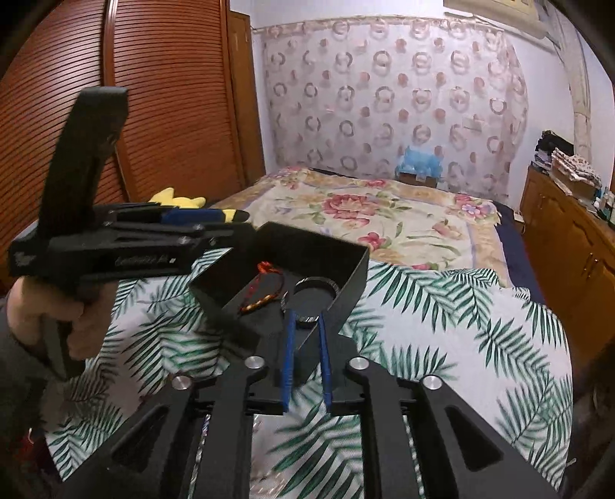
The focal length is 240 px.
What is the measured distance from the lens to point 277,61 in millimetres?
1616

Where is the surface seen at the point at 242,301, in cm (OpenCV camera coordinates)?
(-7.2, 4.8, 25.6)

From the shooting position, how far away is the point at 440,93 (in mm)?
1270

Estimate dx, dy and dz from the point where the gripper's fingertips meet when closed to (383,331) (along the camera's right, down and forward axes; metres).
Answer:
(0.073, 0.033, 0.082)

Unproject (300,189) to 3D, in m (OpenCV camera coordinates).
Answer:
(-0.034, -0.382, 1.270)

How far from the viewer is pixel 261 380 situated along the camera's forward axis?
72mm

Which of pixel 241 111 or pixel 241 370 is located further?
pixel 241 111

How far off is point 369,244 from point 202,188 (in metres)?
0.88

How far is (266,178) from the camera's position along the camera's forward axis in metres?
1.40

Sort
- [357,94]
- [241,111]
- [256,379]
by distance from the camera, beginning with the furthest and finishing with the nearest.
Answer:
[357,94] → [241,111] → [256,379]

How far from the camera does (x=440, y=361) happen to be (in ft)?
0.57

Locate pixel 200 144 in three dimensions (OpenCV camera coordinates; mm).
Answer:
(-537, -580, 1012)

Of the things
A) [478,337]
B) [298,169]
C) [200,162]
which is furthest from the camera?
[298,169]

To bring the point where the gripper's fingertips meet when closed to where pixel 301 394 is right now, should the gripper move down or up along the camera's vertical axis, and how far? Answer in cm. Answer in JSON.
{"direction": "down", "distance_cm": 7.4}

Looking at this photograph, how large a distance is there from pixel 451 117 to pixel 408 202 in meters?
1.06

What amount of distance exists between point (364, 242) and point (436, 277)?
575 mm

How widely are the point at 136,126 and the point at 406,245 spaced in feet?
3.83

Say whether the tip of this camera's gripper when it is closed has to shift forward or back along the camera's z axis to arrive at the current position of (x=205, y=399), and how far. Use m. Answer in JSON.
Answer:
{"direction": "back", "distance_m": 0.066}

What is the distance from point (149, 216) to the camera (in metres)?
0.16

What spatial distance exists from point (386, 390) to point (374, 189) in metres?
1.28

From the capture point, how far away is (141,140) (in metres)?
0.71

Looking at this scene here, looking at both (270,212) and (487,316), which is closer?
(487,316)

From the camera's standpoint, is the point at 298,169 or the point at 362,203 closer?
the point at 362,203

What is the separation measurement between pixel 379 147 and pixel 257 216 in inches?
53.75

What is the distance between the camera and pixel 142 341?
215mm

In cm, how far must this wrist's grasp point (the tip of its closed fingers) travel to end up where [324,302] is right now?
11.9

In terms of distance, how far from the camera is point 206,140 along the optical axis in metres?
1.04
